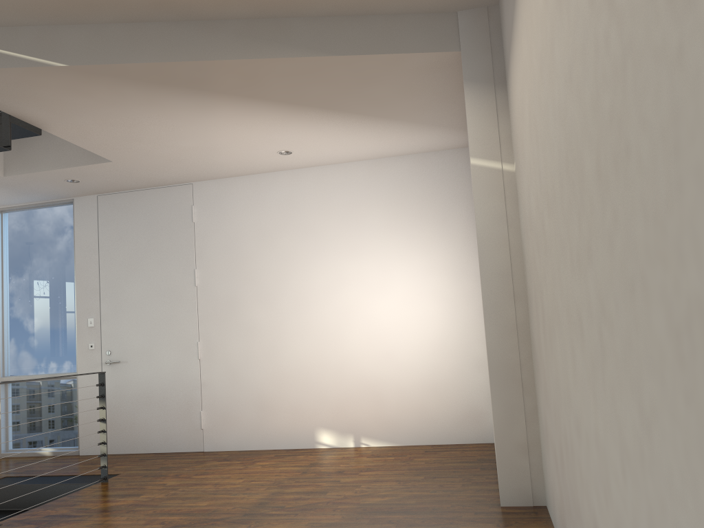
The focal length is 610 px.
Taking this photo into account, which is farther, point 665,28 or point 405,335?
point 405,335

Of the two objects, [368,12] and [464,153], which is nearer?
[368,12]

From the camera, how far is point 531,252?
8.00 feet

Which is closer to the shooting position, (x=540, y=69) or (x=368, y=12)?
(x=540, y=69)

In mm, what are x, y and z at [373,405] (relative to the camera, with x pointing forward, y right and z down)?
(4608, 164, 947)

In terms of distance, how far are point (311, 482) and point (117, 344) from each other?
7.89ft

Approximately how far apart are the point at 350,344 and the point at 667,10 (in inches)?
163

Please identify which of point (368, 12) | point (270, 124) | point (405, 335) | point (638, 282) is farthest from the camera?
point (405, 335)

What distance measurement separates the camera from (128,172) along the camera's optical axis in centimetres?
467

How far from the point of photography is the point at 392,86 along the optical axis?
11.2 ft

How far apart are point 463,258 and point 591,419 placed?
3278mm

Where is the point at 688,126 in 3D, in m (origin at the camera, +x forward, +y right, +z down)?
(0.60, 0.33, -0.15)

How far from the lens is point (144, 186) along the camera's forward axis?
5.11 meters

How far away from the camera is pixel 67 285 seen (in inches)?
209

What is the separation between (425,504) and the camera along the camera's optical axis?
2933mm

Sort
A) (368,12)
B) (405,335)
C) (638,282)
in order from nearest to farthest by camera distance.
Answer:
(638,282)
(368,12)
(405,335)

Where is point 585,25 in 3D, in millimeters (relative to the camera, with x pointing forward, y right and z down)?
(1035, 396, -433)

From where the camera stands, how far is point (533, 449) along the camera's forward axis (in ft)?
9.20

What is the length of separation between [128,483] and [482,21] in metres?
3.40

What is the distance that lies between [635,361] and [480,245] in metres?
2.07

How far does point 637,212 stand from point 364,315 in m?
3.90

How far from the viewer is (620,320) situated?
0.97 metres

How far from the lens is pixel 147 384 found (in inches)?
197
